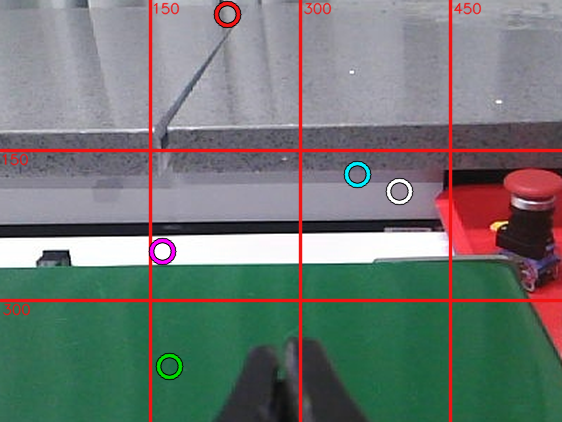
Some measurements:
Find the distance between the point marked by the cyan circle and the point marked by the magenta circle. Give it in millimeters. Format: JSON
{"answer_mm": 167}
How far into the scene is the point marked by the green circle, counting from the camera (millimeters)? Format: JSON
{"answer_mm": 312}
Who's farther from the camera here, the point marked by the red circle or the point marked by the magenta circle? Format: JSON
{"answer": "point marked by the red circle"}
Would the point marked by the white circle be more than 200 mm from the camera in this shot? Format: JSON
{"answer": true}
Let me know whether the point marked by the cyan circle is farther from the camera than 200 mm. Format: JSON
{"answer": true}
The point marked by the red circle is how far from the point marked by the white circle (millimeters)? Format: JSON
{"answer_mm": 545}
